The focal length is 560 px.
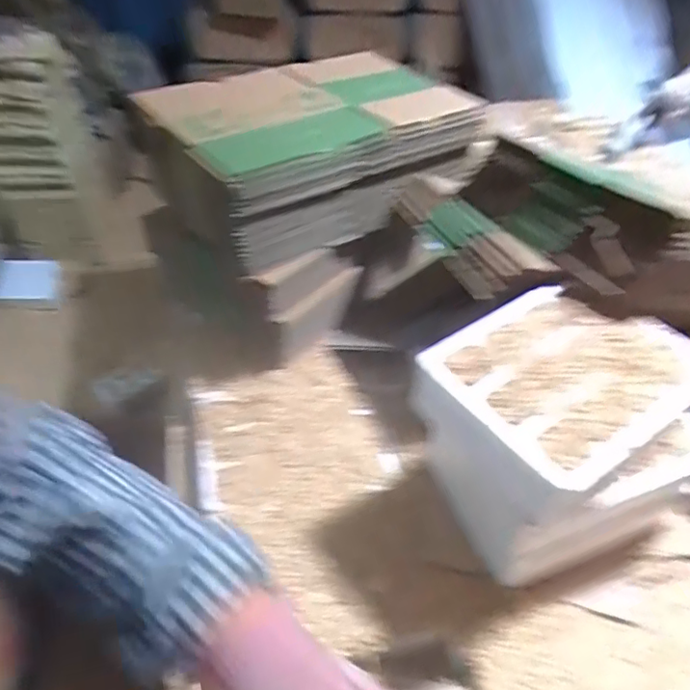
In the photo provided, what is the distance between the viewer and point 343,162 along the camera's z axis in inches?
28.18

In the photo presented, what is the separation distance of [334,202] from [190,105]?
26.6 cm

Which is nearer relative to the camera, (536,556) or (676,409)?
(676,409)

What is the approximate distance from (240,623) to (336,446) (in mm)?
434

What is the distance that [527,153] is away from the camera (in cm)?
67.5

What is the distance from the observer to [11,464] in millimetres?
317

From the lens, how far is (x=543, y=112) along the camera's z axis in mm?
1531

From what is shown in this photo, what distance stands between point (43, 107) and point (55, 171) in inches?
8.64

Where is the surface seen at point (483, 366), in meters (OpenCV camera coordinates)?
(0.134, 0.021, 0.545)

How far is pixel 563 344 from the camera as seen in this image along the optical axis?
575 millimetres

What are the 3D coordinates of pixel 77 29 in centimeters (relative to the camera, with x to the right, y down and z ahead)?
(-80.8, -95.4, 169.6)

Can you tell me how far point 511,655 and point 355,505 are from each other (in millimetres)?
223

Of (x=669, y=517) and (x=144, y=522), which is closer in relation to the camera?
(x=144, y=522)

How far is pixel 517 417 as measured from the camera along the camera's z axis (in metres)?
0.507

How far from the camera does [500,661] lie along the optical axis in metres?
0.552

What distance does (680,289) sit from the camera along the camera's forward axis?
0.632 metres

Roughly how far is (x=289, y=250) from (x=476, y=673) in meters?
0.527

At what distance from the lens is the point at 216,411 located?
2.498ft

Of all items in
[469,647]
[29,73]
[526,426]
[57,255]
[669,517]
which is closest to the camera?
[526,426]

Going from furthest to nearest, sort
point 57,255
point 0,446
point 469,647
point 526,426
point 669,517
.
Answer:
point 57,255
point 669,517
point 469,647
point 526,426
point 0,446

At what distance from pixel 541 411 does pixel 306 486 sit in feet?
1.005

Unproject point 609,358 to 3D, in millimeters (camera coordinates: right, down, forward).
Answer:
(259, 14, 549)

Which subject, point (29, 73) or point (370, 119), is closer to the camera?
point (370, 119)
